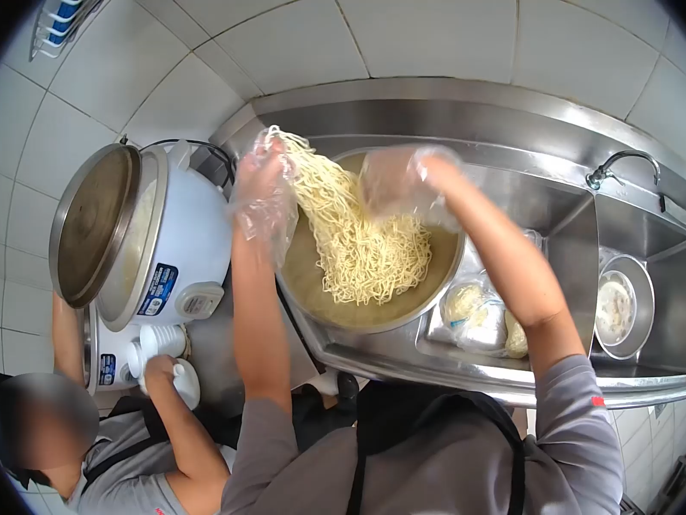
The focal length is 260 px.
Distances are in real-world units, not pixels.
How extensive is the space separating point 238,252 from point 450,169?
0.23 m

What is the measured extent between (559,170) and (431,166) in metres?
0.50

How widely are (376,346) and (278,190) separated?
48.4 centimetres

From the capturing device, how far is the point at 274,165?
23.9 cm

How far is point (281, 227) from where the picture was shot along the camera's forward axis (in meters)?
0.25

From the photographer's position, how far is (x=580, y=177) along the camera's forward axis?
0.42m

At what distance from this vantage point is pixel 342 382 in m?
1.27

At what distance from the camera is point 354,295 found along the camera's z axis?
531 mm

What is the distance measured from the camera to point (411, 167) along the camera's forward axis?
22.5 centimetres

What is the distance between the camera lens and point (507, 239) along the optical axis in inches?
8.18

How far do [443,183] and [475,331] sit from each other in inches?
27.09

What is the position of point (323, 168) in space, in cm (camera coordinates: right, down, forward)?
(-2.6, -11.7, 33.3)

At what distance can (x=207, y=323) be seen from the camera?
63.9 centimetres

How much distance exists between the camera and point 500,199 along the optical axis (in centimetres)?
82.1

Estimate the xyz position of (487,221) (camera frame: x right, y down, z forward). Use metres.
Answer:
(0.132, -0.034, 0.213)

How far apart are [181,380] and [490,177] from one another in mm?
1183

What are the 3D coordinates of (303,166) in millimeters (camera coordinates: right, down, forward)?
(-44, -99, 273)
